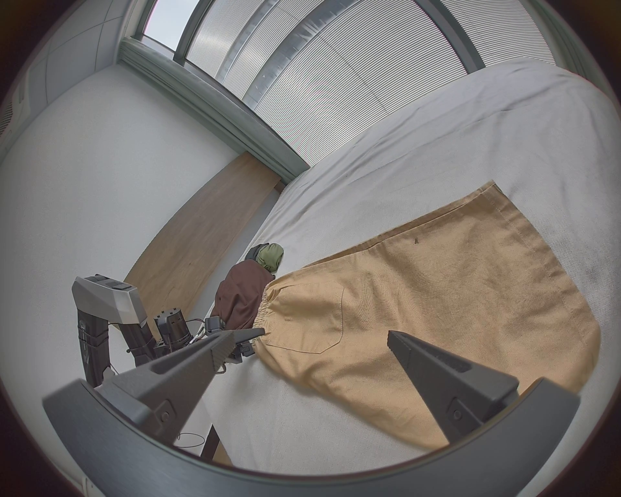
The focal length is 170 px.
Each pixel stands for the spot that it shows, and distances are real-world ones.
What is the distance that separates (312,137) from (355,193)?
96.2 centimetres

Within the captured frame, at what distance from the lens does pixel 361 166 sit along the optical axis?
0.519 m

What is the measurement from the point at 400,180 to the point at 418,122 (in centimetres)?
35.8

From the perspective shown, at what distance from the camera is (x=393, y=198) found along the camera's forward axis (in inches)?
12.16

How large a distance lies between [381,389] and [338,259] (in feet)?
0.683

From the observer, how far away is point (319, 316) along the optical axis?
248 mm

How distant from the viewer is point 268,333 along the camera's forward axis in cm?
28.6

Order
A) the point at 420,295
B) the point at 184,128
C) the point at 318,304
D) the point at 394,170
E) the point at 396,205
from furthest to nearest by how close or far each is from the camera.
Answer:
the point at 184,128, the point at 394,170, the point at 396,205, the point at 318,304, the point at 420,295

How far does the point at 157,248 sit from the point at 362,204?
39.84 inches

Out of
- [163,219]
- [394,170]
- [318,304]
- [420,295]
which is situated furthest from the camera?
[163,219]

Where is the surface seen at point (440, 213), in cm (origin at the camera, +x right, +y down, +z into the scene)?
(18.5, -4.9, 19.8)

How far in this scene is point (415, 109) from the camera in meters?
0.529

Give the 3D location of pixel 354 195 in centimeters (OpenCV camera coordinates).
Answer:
(12.1, -14.2, 43.3)

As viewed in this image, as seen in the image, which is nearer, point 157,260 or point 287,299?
point 287,299

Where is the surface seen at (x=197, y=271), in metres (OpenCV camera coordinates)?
(-0.628, 0.129, 0.823)

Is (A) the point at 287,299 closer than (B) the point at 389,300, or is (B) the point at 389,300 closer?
(B) the point at 389,300

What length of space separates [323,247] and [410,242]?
0.213 m

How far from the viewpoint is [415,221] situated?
0.226 m

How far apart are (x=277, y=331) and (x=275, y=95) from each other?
141.3cm

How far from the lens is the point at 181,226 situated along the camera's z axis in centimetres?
82.3

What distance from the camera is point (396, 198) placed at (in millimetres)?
304

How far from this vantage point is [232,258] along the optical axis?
0.983m

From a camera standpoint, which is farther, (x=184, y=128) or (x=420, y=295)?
(x=184, y=128)
